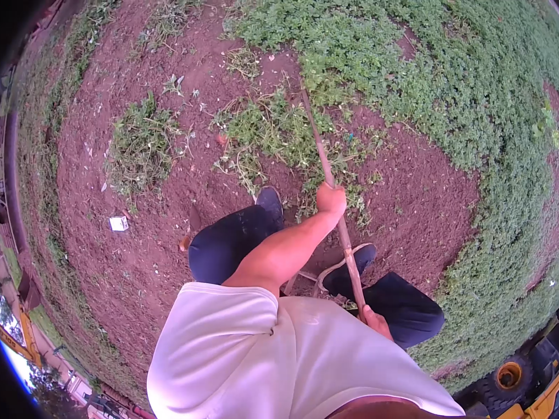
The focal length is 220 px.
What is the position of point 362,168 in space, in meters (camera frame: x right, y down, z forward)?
(0.289, -0.145, 0.703)

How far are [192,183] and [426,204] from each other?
95.9 cm

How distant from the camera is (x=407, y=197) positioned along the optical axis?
74.1 centimetres

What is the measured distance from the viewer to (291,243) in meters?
0.39

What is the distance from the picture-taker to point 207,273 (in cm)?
35.1

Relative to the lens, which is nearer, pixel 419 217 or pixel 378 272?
pixel 419 217

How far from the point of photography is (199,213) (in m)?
0.85

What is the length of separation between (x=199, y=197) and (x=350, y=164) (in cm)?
58.5

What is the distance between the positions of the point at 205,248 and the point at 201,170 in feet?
1.62

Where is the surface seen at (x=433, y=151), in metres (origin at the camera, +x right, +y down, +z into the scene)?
(0.618, -0.238, 0.683)

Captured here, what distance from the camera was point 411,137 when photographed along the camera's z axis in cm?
67.2

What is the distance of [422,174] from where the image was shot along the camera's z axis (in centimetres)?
70.1

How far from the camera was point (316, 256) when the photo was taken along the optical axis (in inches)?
34.00

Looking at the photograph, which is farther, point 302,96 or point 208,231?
point 302,96

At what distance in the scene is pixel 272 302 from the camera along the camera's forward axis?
10.14 inches

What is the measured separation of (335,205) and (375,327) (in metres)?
0.32

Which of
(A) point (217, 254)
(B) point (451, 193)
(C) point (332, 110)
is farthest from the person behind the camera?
(B) point (451, 193)

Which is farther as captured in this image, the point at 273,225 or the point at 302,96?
the point at 273,225

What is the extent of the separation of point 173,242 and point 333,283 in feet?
2.44

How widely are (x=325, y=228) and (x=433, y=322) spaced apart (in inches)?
16.67

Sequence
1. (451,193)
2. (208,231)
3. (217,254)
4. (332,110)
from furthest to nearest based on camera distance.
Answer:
1. (451,193)
2. (332,110)
3. (208,231)
4. (217,254)

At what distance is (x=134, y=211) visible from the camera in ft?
2.89

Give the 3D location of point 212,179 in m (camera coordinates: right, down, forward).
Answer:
(-0.257, -0.113, 0.786)
